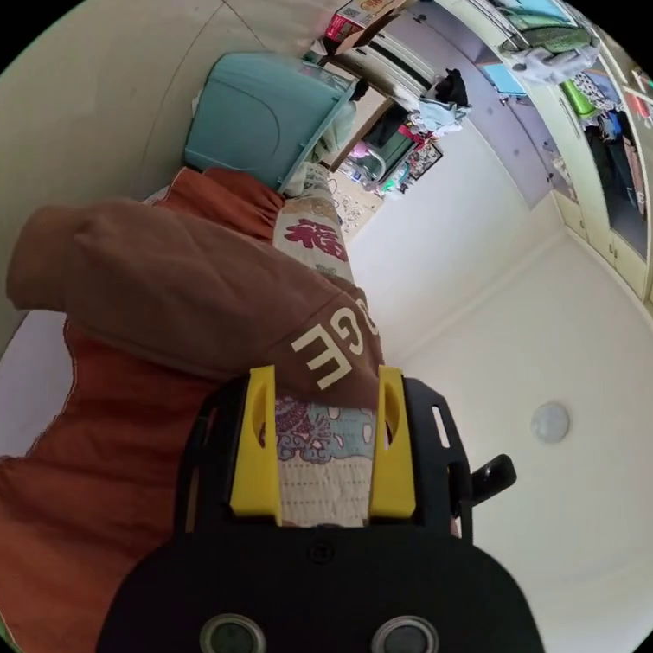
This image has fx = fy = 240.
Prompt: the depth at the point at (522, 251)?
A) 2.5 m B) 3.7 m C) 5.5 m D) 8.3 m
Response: A

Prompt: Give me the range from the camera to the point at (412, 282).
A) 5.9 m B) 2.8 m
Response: B

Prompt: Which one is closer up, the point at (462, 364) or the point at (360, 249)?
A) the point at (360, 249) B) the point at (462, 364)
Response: A

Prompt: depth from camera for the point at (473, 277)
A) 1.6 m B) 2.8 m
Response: B

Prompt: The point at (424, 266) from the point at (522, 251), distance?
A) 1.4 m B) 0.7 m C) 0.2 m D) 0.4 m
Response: A

